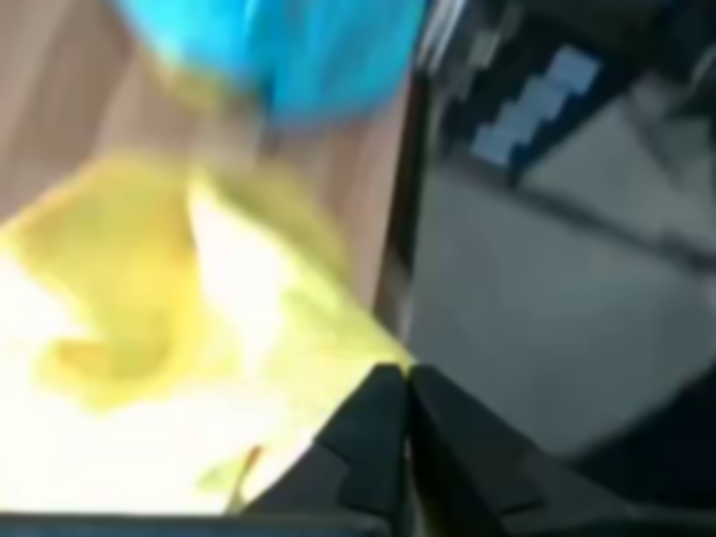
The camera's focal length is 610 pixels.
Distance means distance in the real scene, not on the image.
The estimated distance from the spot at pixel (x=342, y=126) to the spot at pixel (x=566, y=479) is 370 millimeters.
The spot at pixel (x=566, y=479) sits 65 millimeters from the camera.
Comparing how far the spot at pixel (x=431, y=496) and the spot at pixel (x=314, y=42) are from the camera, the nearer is the spot at pixel (x=431, y=496).
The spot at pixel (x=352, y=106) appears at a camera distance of 416 millimeters.
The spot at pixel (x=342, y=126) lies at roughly 413 millimeters from the camera.
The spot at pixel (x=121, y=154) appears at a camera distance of 343 millimeters.
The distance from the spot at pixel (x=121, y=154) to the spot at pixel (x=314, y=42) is 131 millimeters.
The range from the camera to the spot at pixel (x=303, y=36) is 360 millimeters.
